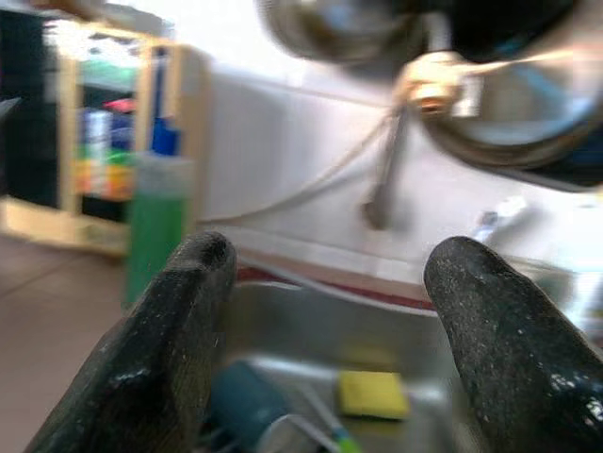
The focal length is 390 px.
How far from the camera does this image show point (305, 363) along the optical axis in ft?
1.96

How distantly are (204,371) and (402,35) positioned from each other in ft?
1.72

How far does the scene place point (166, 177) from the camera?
0.37m

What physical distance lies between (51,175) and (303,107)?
356 mm

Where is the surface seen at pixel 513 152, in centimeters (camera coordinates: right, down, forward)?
(29.9, -10.2, 53.2)

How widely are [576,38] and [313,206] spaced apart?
0.41 metres

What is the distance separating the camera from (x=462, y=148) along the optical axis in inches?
21.55

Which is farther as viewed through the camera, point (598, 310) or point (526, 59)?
point (598, 310)

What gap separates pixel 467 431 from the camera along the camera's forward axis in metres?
0.52

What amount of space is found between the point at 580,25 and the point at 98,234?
2.119 ft

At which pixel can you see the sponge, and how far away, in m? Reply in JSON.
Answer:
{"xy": [371, 394], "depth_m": 0.554}

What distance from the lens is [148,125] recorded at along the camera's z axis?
17.03 inches

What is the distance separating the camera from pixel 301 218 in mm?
637

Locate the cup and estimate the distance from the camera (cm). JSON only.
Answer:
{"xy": [245, 406], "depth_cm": 45.0}

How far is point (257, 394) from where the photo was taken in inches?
18.20

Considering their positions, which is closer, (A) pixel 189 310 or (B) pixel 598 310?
(A) pixel 189 310

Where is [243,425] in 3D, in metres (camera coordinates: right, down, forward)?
(-0.068, 0.232, 0.438)

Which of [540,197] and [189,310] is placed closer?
[189,310]

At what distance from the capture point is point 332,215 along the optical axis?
632mm
